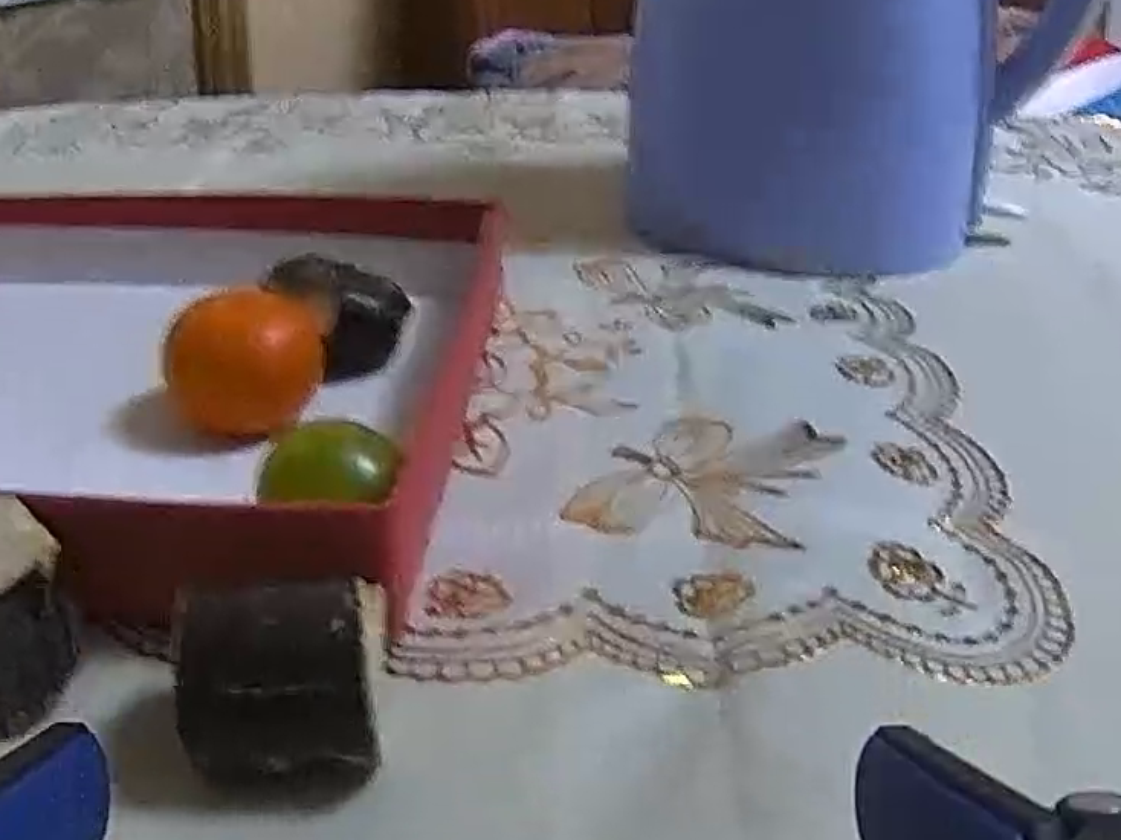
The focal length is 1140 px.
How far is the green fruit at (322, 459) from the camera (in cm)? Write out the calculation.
True size: about 2.9 cm
Endpoints: (263, 459), (399, 461)
Size in pixels = sqrt((399 - 263)^2 + (461 - 459)^2) = 136 px
Depth = focal length * true size / size in pixels = 1140 * 2.9 / 136 = 24.3 cm
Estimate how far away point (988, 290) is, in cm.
39.6
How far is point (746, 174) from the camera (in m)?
0.408
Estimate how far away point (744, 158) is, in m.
0.407
